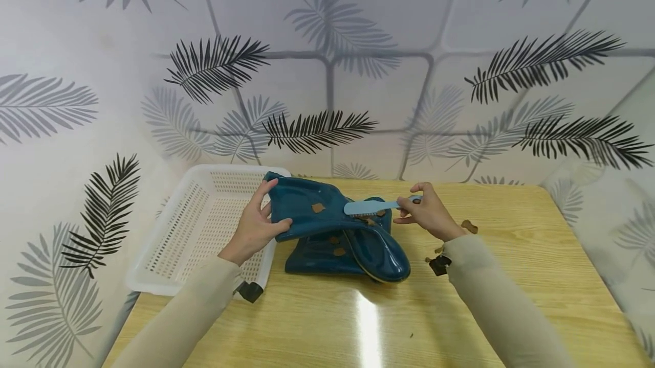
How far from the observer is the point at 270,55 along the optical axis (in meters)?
0.49

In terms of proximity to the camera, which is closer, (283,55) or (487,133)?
(283,55)

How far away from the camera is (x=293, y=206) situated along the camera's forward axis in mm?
507

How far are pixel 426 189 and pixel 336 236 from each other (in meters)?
0.25

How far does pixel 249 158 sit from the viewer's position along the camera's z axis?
0.73 m

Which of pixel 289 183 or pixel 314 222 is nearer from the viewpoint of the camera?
pixel 314 222

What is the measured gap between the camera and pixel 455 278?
41.2 centimetres

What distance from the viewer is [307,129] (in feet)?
2.08

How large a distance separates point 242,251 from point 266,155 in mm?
377

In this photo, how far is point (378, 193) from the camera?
2.478 ft

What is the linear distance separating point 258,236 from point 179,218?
33.0 centimetres

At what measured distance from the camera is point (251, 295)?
0.43 meters

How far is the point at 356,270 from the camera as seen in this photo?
0.53 metres

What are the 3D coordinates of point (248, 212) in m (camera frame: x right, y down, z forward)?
(-0.126, 0.049, 0.428)

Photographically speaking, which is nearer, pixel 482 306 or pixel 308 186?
pixel 482 306

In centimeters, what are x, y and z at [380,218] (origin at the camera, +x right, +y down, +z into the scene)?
(12.7, 8.8, 62.0)

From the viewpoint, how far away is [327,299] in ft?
1.83

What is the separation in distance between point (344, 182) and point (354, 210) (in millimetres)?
209

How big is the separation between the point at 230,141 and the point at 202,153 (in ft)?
0.38

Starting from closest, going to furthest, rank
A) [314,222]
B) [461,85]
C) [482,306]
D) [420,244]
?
[482,306], [314,222], [461,85], [420,244]

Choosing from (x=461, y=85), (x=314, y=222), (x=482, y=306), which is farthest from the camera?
(x=461, y=85)

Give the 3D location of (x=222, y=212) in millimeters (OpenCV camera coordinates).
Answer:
(-285, 85, 723)

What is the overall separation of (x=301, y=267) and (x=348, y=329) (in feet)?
0.54
